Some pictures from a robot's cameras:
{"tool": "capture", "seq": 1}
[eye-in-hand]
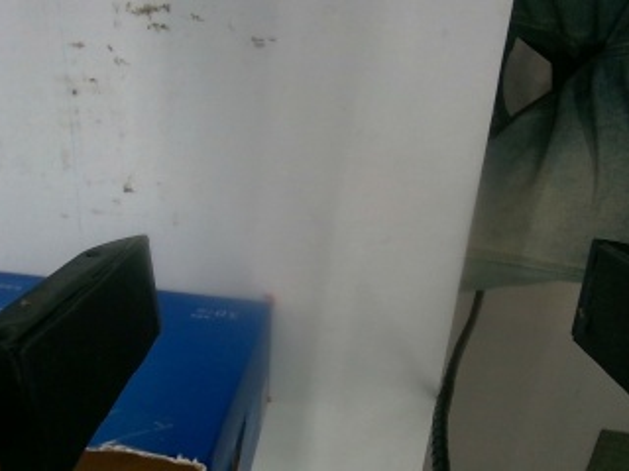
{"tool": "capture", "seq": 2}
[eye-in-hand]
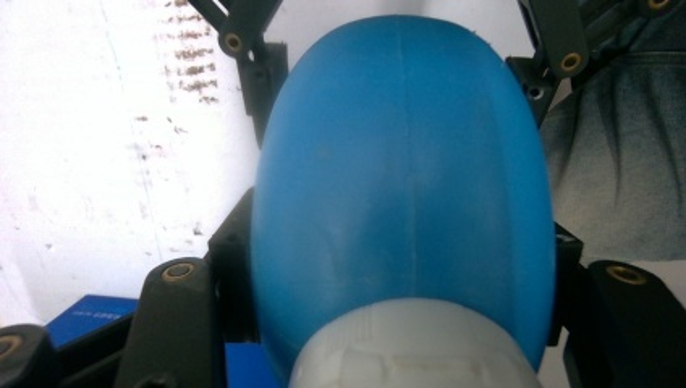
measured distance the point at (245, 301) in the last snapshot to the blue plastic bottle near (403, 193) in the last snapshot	0.046 m
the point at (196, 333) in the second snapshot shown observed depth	0.058 m
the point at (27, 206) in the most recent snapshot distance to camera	0.316 m
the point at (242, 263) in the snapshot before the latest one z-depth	0.334 m
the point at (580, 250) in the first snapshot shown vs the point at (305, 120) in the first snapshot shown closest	the point at (305, 120) in the first snapshot shown
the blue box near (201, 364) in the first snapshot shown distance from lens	0.260 m
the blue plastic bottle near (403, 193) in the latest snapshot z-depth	0.066 m
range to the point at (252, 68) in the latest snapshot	0.097 m
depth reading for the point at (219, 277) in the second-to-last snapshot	0.339 m
